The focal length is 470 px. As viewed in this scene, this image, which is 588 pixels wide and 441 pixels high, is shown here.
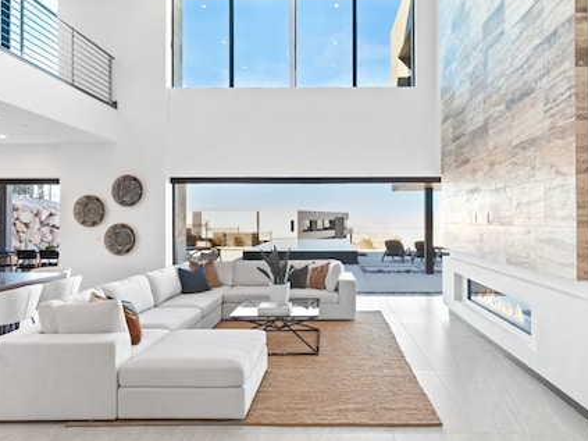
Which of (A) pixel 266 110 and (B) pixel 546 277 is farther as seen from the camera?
(A) pixel 266 110

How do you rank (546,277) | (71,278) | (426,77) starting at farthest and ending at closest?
1. (426,77)
2. (71,278)
3. (546,277)

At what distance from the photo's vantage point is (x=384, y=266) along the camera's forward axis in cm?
1069

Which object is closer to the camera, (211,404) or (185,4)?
(211,404)

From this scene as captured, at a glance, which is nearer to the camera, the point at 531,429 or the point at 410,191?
the point at 531,429

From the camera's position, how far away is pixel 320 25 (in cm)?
822

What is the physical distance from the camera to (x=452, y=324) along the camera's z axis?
6.08 m

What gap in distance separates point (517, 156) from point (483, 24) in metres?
1.84

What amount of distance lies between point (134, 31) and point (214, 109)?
1832mm

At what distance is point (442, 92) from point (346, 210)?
3.83 m

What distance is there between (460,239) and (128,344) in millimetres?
4085

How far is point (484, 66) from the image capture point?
4.98 metres

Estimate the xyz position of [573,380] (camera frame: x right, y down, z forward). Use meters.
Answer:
(2.01, 1.15, 3.22)

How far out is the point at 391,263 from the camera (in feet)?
35.3

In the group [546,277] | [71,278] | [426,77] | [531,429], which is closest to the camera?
[531,429]

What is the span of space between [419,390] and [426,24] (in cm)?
636

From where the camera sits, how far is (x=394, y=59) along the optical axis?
319 inches

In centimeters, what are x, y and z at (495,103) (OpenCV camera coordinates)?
(204, -118, 462)

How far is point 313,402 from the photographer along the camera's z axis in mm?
3449

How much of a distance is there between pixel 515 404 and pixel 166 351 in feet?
8.55

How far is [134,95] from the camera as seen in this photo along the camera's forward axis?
26.4 feet

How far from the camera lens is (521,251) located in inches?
155

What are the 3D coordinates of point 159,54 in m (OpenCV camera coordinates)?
(-2.22, -2.75, 8.06)
